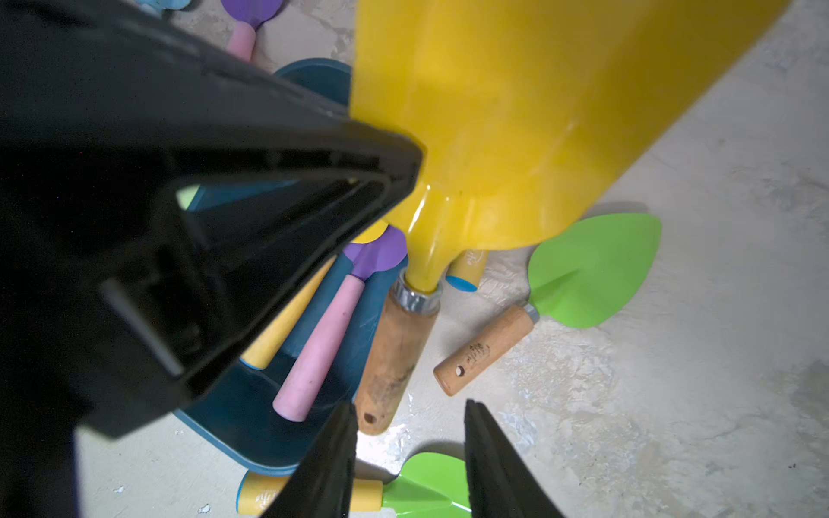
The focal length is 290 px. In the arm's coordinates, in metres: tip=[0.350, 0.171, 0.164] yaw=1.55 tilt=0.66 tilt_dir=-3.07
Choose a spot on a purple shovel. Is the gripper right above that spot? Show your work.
Purple shovel: pixel (375, 256)
Spot straight below the gripper: (422, 358)
Offset right in the picture ≈ -0.040 m
Offset up in the picture ≈ 0.079 m
Picture right, in the arm's axes = (cos(yaw), sin(yaw)) = (cos(1.55), sin(1.55)) = (0.021, 1.000)
Picture up, in the arm's axes = (-sin(yaw), cos(yaw)) = (-1.000, 0.021)
Move = offset right × picture right + offset up × picture up = -0.040 × (0.021, 1.000) + 0.079 × (-1.000, 0.021) = (-0.080, -0.038) m
New position = tip + move = (0.350, 0.171) + (-0.080, -0.038) = (0.270, 0.133) m
Length of the move = √((-0.080)² + (-0.038)²) = 0.089 m
Lined up (within 0.02 m)? 0.089 ≥ 0.02, so no
